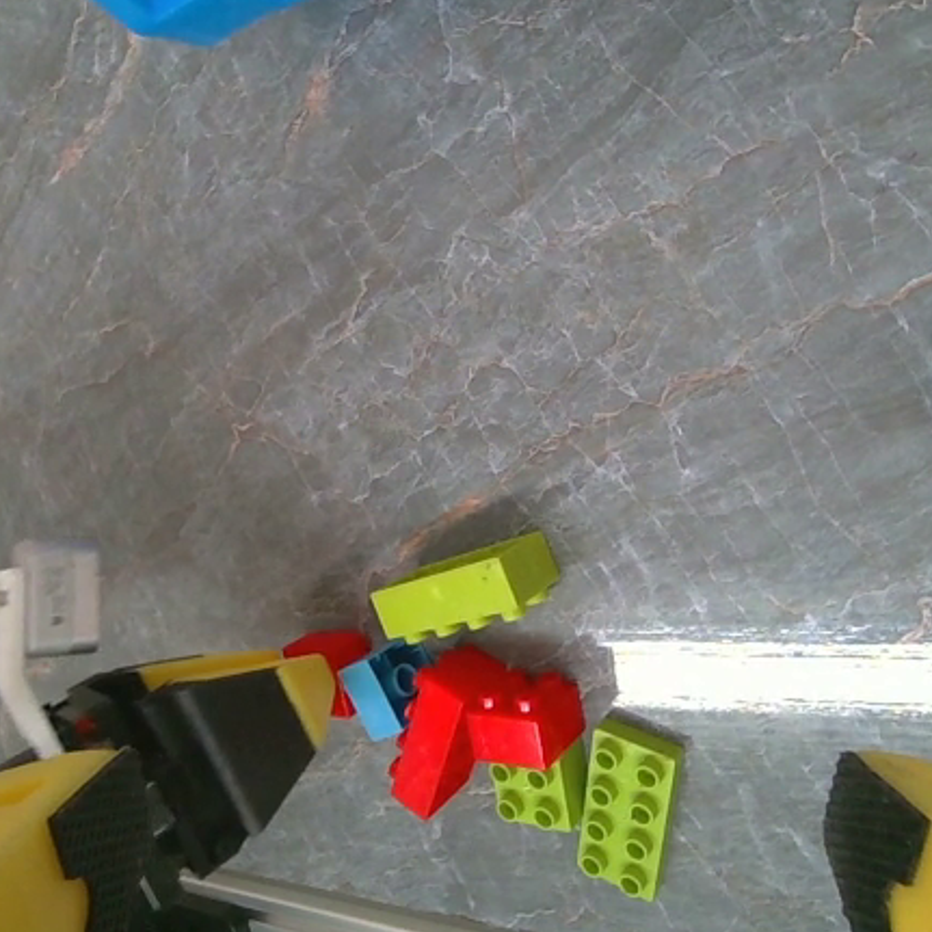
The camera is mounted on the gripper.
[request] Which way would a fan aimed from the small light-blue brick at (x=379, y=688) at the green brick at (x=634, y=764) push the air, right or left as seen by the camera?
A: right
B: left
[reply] A
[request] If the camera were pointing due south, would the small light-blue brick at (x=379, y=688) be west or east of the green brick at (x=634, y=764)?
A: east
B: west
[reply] A
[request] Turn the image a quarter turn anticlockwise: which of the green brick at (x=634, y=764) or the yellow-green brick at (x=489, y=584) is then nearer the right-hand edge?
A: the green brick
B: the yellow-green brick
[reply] A
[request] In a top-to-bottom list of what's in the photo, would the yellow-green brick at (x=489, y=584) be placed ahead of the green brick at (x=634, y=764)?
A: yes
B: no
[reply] A
